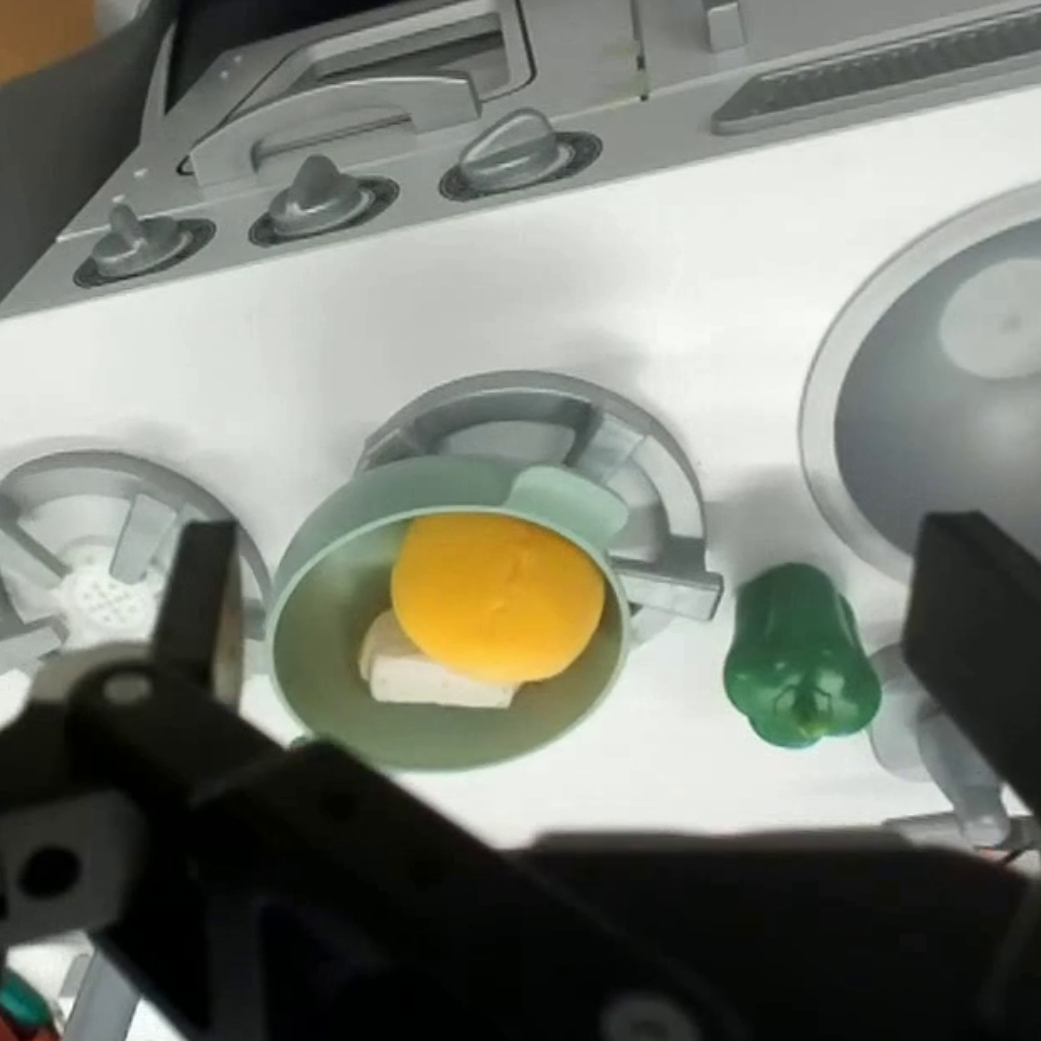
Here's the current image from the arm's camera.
### If this image were rotated a full 360 degrees, on which side of the green toy pepper at 799,654 would the pale block at 437,676 be, left or right?
Left.

### Seen from the camera, is the motion left or right when the hand shifts sideways from where the orange sponge at 496,593 is to where the green toy pepper at 799,654 is?
Right.

